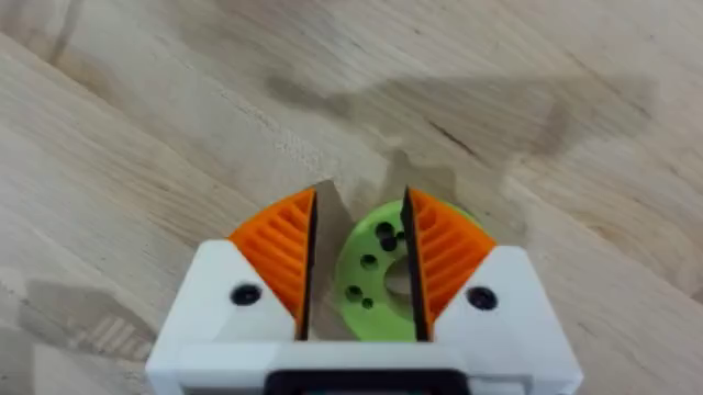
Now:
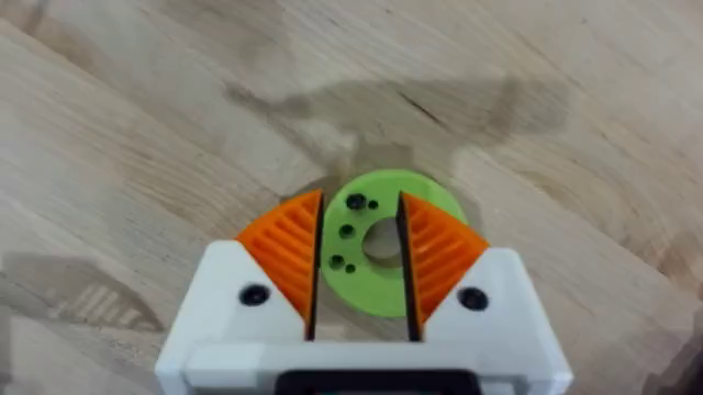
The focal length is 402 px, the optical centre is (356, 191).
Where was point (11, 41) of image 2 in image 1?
[36, 71]
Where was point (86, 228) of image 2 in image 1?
[104, 259]
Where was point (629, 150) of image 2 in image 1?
out of view
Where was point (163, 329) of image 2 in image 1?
hidden
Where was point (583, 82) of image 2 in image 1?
[648, 108]
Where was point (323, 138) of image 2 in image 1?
[345, 171]
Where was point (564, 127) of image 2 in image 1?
[623, 160]
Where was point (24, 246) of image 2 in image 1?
[46, 274]
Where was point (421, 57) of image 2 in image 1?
[454, 82]
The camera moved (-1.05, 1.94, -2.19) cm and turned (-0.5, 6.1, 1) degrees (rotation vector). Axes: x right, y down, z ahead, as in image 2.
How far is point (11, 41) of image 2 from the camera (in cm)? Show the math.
In image 1: (36, 71)
Lens distortion: small
Corrected for the turn = (36, 71) rotated by (0.5, -6.1, -1) degrees = (-44, 62)
Parallax in x = -44 - 11 = -55 px
Pixels from centre = -44 - 356 = -400 px
Depth = (focal length * move right - pixels from centre * move ahead) / parallax = (402 * (-1.05) - (-400) * (-2.19)) / (-55) = (-422.1 - 876) / (-55) = -1298.1 / (-55) = 23.6 cm
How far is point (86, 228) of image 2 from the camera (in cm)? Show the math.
In image 1: (104, 259)
Lens distortion: small
Corrected for the turn = (104, 259) rotated by (0.5, -6.1, -1) degrees = (42, 266)
Parallax in x = 42 - 86 = -44 px
Pixels from centre = 42 - 356 = -314 px
Depth = (focal length * move right - pixels from centre * move ahead) / parallax = (402 * (-1.05) - (-314) * (-2.19)) / (-44) = (-422.1 - 687.66) / (-44) = -1109.76 / (-44) = 25.2 cm
